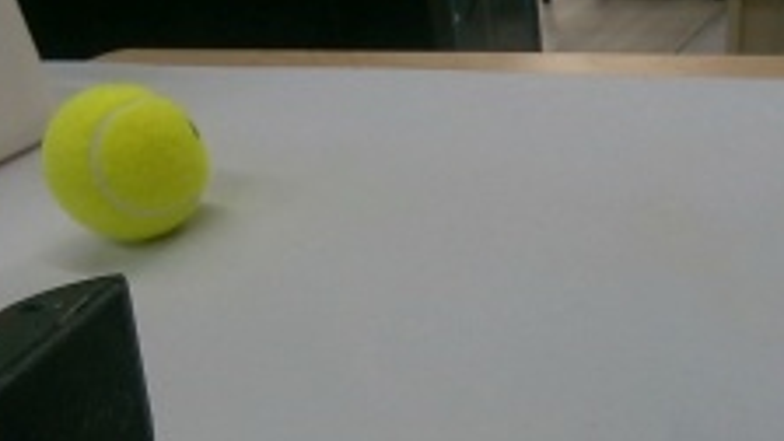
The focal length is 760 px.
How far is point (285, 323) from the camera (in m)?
0.266
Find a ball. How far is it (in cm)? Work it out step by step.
Position in the image: (127, 162)
Endpoints: (126, 85), (126, 243)
Size in the image = 243 - 85 = 158 px
Real size ≈ 6.5 cm
Depth = focal length * real size / size in the image = 760 * 6.5 / 158 = 31.3 cm
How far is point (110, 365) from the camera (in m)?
0.081
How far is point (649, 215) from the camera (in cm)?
28.8
